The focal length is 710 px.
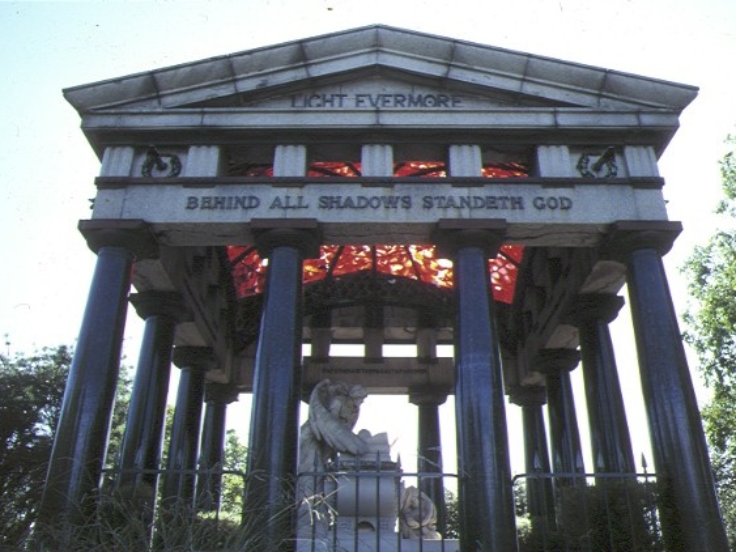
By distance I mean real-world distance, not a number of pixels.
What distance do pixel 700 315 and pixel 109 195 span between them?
1739 cm

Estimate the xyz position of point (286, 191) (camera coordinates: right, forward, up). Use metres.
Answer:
(-1.47, 12.99, 1.54)

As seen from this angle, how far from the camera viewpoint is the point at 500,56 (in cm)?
1362

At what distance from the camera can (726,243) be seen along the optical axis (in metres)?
21.5

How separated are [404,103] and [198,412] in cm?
916

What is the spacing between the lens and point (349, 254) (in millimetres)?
20186

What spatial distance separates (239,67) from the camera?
13.7 m

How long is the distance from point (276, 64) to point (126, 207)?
3936mm

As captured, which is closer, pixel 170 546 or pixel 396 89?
pixel 170 546

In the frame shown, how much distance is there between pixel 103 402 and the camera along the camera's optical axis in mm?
11262

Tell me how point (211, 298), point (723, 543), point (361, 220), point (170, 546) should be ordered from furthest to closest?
point (211, 298) > point (361, 220) > point (723, 543) > point (170, 546)

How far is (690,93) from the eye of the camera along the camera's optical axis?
13.5 meters

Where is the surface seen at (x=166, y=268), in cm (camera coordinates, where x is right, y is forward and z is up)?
(-408, 1453, 15)

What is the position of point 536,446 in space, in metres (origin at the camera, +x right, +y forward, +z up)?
(4.60, 19.35, -4.66)

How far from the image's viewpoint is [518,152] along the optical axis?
13844 millimetres

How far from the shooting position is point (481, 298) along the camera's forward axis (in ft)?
39.2

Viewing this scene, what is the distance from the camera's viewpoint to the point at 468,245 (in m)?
12.5

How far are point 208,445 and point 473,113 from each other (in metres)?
11.4

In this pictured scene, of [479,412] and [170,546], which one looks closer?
[170,546]

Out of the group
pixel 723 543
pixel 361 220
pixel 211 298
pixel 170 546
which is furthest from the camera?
pixel 211 298

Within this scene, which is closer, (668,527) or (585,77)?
(668,527)

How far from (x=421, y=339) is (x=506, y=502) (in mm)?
10619

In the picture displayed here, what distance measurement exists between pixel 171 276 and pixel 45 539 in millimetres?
7410
